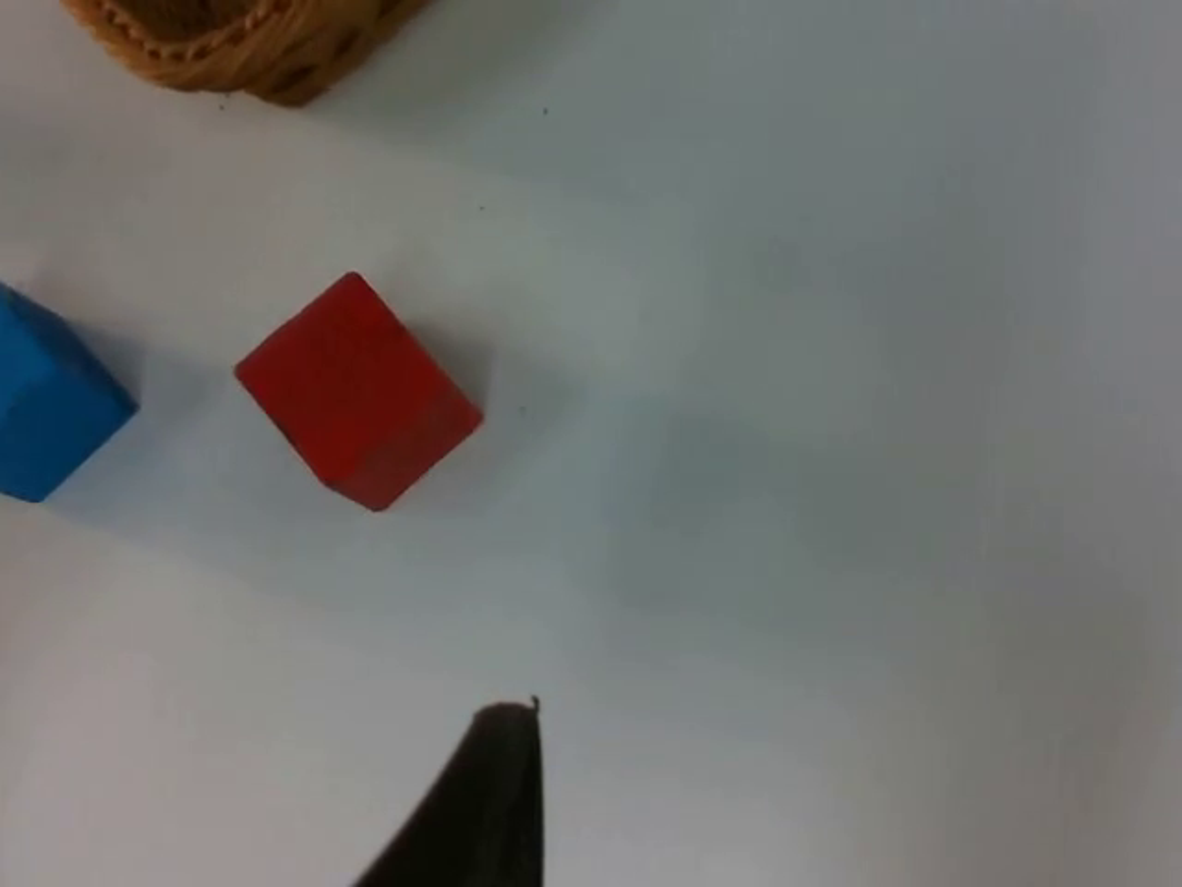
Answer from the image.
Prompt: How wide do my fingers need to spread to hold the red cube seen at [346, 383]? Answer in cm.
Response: 6.5

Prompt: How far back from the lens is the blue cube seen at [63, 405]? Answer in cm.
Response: 36.5

